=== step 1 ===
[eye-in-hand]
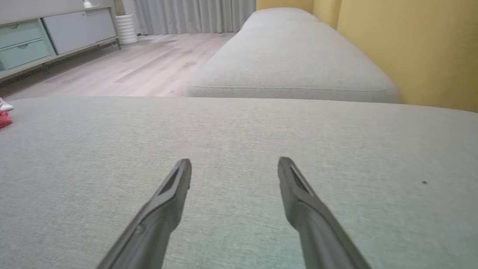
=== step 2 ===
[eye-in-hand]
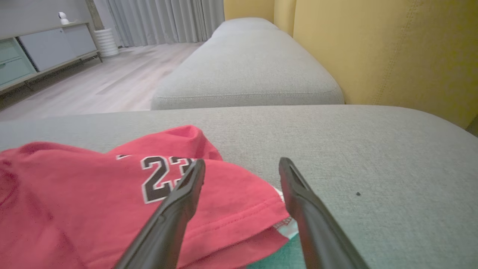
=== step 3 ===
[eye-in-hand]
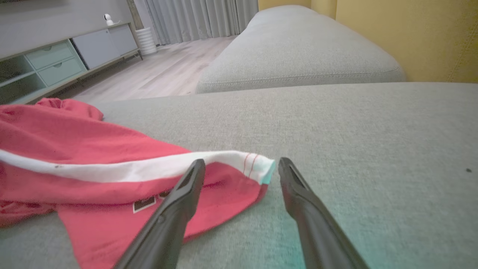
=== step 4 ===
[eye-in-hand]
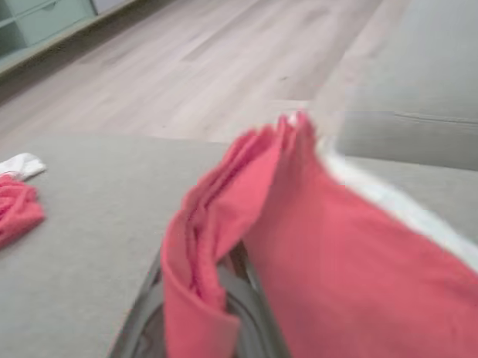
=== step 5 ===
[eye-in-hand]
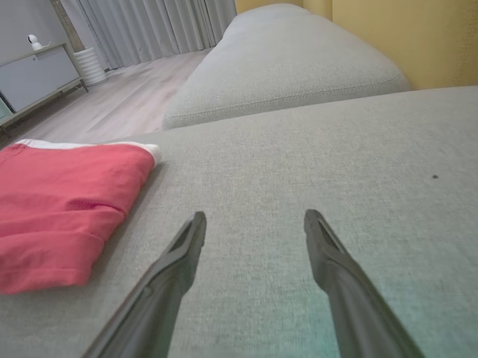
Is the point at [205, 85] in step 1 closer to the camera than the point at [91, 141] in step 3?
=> No.
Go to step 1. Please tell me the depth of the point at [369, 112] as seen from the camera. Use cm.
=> 33.3
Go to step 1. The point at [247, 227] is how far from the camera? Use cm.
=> 16.3
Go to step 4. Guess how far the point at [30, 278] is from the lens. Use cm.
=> 26.1
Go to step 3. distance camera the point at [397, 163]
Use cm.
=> 14.4
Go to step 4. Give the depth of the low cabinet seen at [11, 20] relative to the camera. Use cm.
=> 174.8
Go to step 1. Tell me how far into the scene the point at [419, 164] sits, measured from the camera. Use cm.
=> 22.0
